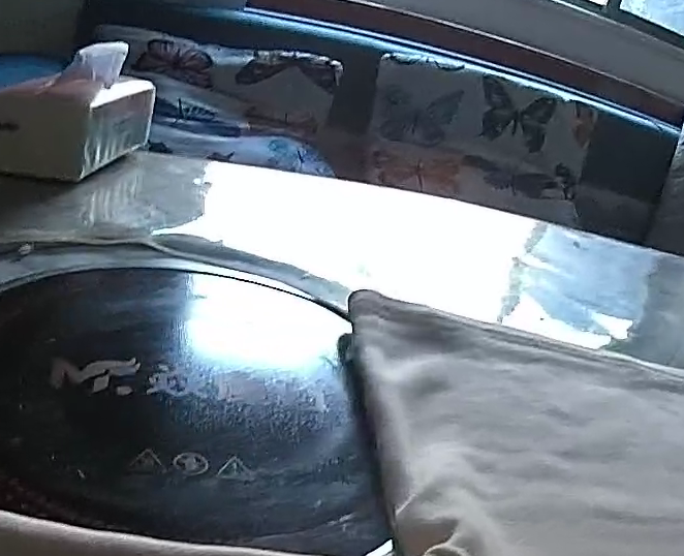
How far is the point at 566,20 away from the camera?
270.9 centimetres

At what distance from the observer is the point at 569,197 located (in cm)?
204.7

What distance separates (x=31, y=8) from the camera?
1.850m

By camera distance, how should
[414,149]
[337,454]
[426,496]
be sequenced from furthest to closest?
[414,149], [337,454], [426,496]

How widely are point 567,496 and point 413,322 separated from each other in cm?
13.4

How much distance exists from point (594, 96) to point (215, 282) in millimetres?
2231

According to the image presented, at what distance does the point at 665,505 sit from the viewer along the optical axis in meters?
0.288

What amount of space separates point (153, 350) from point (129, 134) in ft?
0.937

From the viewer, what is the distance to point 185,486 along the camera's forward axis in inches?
9.73

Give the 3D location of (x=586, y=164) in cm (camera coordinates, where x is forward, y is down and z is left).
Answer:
(207.0, -33.7, -67.0)

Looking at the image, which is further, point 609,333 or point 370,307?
point 609,333

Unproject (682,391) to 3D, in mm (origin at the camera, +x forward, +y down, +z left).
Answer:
(399, 56, -190)

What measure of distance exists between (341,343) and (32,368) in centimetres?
14.6

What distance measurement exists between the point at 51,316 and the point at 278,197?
9.92 inches

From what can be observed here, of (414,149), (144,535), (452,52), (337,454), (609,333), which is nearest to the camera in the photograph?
(144,535)

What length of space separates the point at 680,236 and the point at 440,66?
84.9 centimetres

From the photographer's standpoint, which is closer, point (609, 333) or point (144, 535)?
point (144, 535)

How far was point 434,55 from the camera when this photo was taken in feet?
6.569

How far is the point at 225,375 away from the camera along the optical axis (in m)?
0.318

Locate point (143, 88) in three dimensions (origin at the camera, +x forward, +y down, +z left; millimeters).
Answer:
(564, -149, 148)

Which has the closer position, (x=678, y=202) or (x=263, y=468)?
(x=263, y=468)

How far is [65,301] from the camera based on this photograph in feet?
1.146

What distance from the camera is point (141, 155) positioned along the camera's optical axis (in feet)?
1.937
